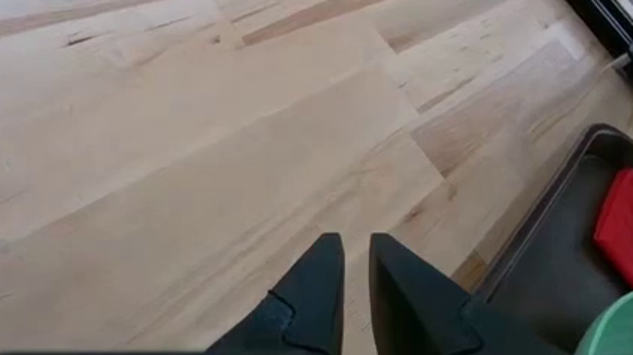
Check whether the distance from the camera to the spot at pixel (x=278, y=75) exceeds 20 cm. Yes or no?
yes
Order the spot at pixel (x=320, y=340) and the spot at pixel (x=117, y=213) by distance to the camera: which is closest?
spot at pixel (x=320, y=340)
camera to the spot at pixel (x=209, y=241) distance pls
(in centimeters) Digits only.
22.0
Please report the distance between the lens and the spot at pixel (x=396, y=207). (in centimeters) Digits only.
28.5
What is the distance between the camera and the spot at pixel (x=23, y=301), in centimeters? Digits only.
17.5
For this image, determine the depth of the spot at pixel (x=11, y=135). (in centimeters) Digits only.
19.9
